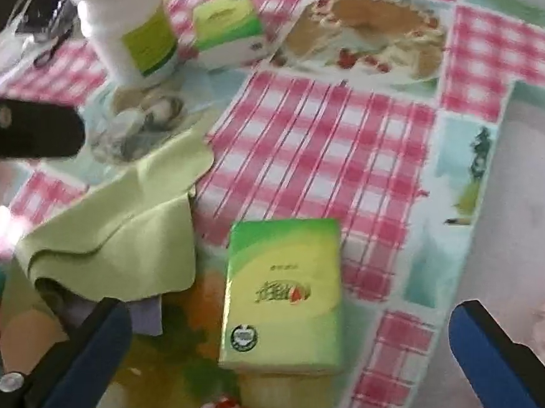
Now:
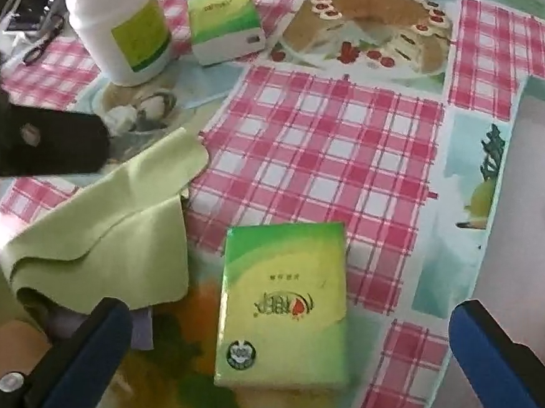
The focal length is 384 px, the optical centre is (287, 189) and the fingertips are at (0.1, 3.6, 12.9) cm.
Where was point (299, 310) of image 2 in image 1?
[297, 297]
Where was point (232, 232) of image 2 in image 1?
[236, 227]
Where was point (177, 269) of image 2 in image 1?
[185, 261]
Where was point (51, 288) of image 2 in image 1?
[67, 278]
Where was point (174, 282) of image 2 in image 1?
[181, 273]
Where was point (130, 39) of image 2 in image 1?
[140, 47]
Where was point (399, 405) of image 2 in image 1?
[390, 388]
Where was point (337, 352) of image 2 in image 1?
[333, 338]
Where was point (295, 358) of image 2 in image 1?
[294, 342]
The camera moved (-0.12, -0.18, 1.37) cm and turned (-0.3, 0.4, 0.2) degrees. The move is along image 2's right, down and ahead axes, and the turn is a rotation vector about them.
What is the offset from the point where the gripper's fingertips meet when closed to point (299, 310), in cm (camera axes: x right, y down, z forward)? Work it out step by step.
Match in image 1: (297, 297)
Lens distortion: too large to triangulate
Depth ~ 13.0 cm
Right of the camera ~ 0.4 cm
Down from the camera ~ 4.3 cm
From the fingertips = (right, down, depth) - fingertips = (0.4, 4.3, 13.0) - (0.1, 3.6, 12.9) = (0.3, 0.7, 0.1) cm
If I closed now, would that point be between the fingertips? yes
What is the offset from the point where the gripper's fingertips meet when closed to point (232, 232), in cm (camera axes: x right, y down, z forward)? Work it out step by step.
Match in image 1: (236, 227)
Lens distortion: small
Corrected for the turn = (236, 227) rotated by (0.3, -0.4, -0.2) degrees = (233, 225)
Parallax in y = 225 - 232 = -7 px, too small to triangulate
Depth ~ 15.2 cm
Right of the camera = (x - centre x) * depth / focal length = (232 - 287) * 15.2 / 384 = -2.2 cm
Down from the camera = (y - centre y) * depth / focal length = (232 - 189) * 15.2 / 384 = 1.7 cm
From the fingertips = (right, down, depth) - fingertips = (-2.2, 1.7, 15.2) - (0.1, 3.6, 12.9) = (-2.3, -1.9, 2.3) cm
If I closed now, would that point be between the fingertips? no
